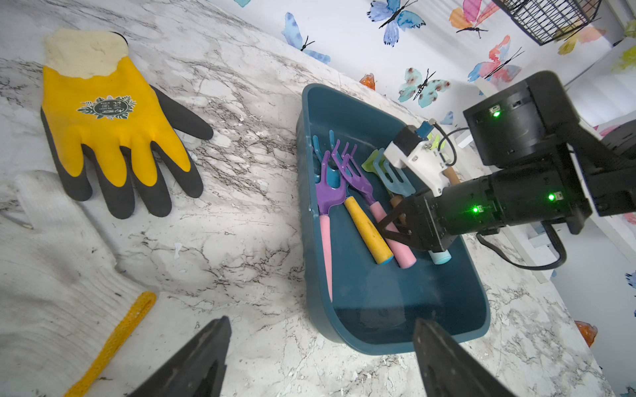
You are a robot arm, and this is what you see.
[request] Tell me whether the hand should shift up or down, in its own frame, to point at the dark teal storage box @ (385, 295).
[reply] Down
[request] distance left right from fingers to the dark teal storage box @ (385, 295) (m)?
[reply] Right: 0.086 m
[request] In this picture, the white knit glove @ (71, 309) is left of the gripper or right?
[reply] Left
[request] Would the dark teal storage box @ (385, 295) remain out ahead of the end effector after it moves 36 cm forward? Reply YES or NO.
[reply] NO
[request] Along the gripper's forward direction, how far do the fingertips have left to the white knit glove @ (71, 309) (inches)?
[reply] 1.9 in
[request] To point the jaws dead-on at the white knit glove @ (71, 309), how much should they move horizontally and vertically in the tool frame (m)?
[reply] Left: 0.180 m; down: 0.049 m
